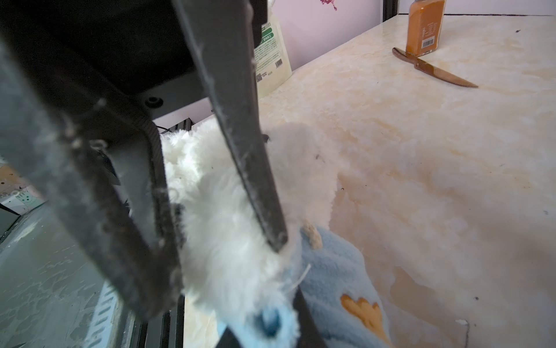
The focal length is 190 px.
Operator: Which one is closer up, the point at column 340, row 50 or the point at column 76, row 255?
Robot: The point at column 76, row 255
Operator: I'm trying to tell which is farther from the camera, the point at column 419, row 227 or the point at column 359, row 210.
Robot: The point at column 359, row 210
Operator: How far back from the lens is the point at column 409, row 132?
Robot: 27.9 cm
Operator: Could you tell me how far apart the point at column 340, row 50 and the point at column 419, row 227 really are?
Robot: 52.7 cm
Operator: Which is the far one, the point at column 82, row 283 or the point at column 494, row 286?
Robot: The point at column 82, row 283
